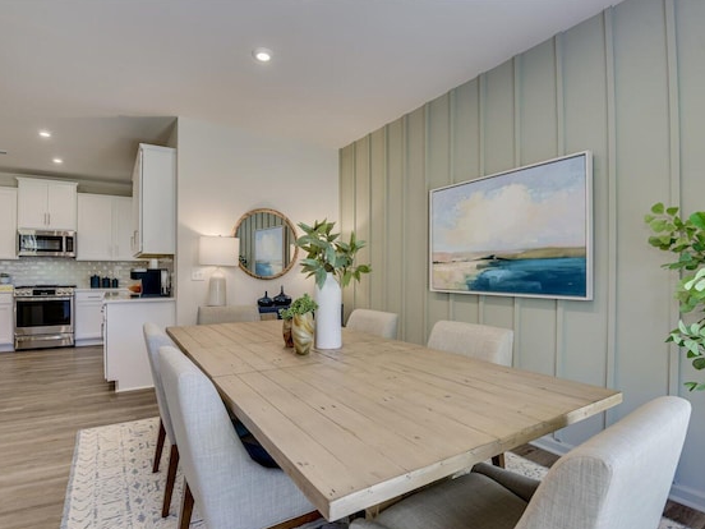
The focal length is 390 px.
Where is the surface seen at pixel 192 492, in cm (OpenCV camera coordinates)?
(-56, 80, 134)

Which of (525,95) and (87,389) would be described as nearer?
(525,95)

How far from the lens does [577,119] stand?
244 cm

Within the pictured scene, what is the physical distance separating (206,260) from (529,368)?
9.74 ft

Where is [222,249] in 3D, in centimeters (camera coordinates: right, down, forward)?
(-129, -14, 381)

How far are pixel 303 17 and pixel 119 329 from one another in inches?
126

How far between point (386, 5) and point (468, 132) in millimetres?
1251

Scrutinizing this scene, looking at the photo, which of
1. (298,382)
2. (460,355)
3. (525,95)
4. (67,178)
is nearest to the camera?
(298,382)

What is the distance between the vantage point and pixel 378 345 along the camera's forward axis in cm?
207

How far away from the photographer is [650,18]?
2110 mm

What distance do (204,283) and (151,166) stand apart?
50.2 inches

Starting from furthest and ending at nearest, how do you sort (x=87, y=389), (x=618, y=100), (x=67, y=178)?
1. (x=67, y=178)
2. (x=87, y=389)
3. (x=618, y=100)

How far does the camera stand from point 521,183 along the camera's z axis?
2.70 m

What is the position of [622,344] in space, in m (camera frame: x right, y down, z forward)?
(1.52, 0.45, 2.21)

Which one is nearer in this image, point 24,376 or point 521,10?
point 521,10

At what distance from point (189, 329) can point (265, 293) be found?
1.73 metres

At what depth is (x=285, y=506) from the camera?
123 cm

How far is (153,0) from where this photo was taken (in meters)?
2.14

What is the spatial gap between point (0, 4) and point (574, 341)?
3901mm

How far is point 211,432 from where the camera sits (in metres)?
1.12

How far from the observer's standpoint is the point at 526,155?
2.72 meters

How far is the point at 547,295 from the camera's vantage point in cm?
253

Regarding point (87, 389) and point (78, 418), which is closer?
point (78, 418)
